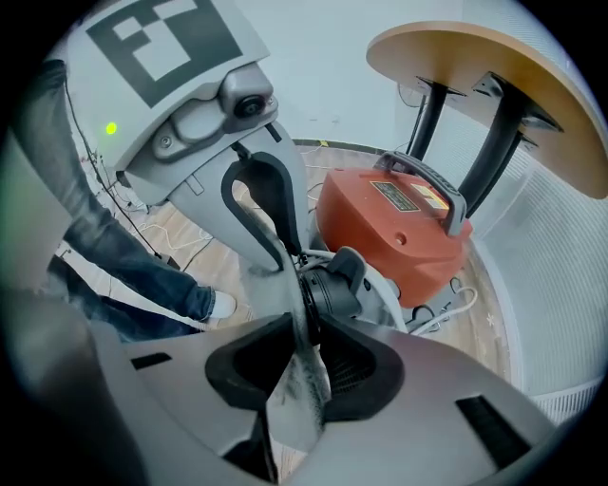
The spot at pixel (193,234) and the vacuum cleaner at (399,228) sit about 90 cm from each other.
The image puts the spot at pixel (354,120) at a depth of 130 cm.
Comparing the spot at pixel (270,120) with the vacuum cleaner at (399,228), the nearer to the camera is the spot at pixel (270,120).
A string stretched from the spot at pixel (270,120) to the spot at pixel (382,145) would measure 204 cm.
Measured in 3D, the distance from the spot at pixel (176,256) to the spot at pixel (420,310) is 93 cm.
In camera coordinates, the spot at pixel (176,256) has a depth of 59 cm.
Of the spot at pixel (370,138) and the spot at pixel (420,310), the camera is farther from the spot at pixel (370,138).
